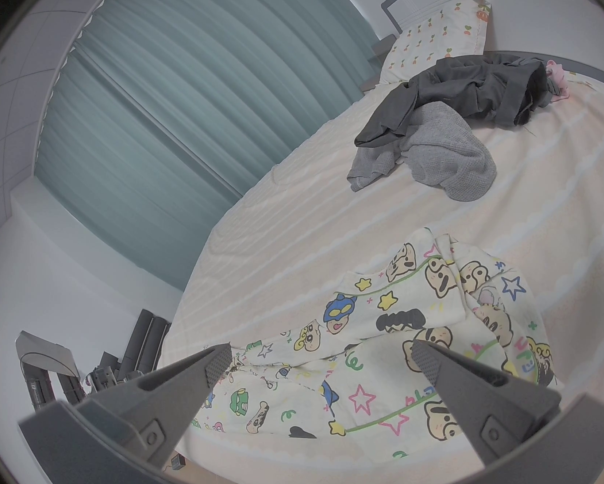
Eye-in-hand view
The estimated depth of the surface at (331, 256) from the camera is 0.32 m.
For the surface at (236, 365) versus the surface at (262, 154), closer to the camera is the surface at (236, 365).
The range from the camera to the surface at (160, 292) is 2.03 m.
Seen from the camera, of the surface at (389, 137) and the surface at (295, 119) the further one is the surface at (295, 119).
